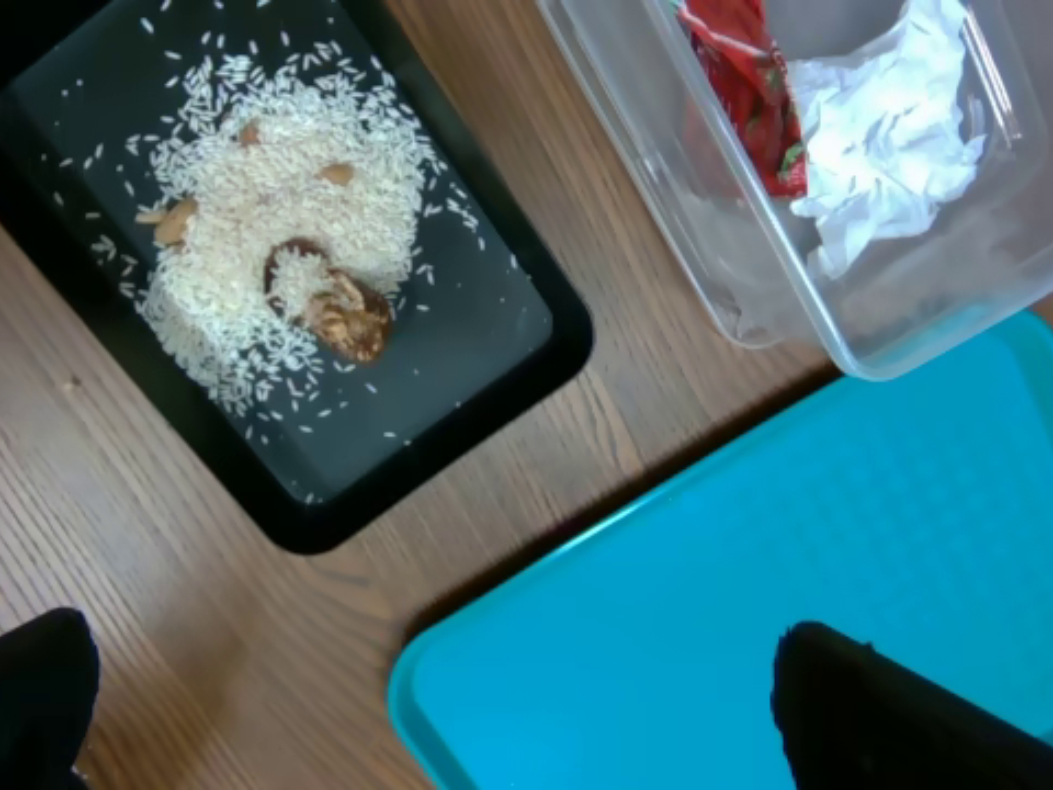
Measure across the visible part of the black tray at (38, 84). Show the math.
Real span ≈ 19.9 cm
Edges: (101, 338), (423, 66)
Span in pixels = sqrt((423 - 101)^2 + (338 - 66)^2) = 422 px
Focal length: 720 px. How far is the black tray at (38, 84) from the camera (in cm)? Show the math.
Distance from the camera = focal length * real span / span in pixels = 720 * 19.9 / 422 = 34.0 cm
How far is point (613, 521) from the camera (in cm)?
37.9
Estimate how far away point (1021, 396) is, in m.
0.395
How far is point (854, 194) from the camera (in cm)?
34.1
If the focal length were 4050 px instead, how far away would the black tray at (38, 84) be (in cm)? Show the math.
Distance from the camera = focal length * real span / span in pixels = 4050 * 19.9 / 422 = 191.0 cm
